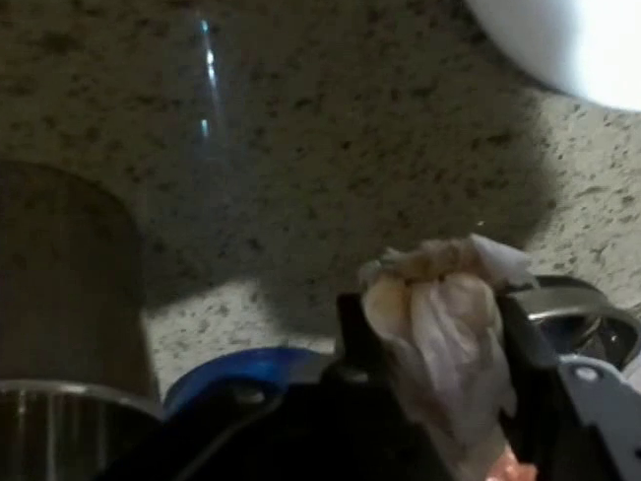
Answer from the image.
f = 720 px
What depth would a depth sensor at the camera report for point 104,144?
Answer:
216 millimetres.
whats closer to the camera point 31,284 or point 159,276
Answer:
Point 31,284.
Who's farther from the camera here, point 337,35 or point 251,229?
Answer:
Point 251,229.
Depth of point 110,428 from the viewer?
Answer:
249 millimetres.
Let me know the depth of point 160,151.
Answer:
223 millimetres.
